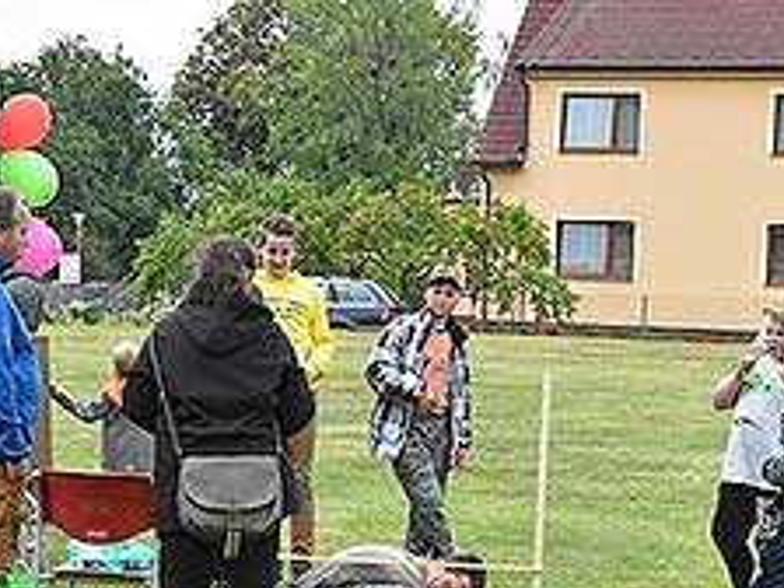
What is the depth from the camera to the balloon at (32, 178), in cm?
1034.8
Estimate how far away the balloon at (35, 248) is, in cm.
1009.4
